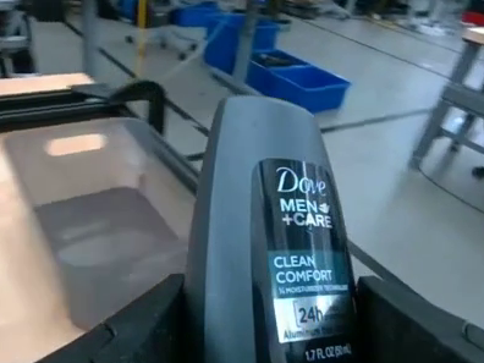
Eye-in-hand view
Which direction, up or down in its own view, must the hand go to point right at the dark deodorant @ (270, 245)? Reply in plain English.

To aim directly at the dark deodorant @ (270, 245), the end effector must shift, in its own camera frame, up.

